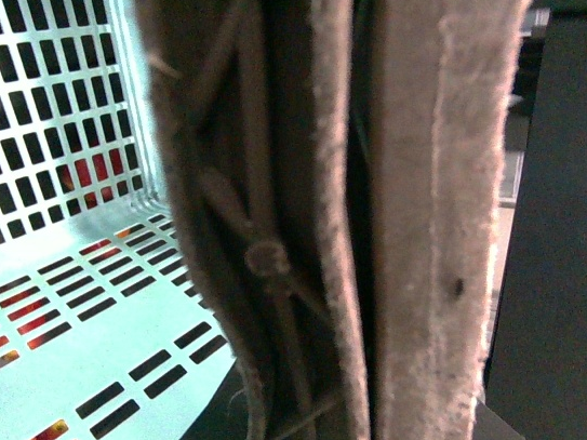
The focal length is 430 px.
Could you estimate how far pixel x=173, y=294 is from the camera?
about 281 millimeters

How far is pixel x=89, y=194 located from pixel x=69, y=36?
about 118 millimeters

Find the basket. Give the pixel, then the depth in millimeters.
x=38, y=315, 269 millimeters

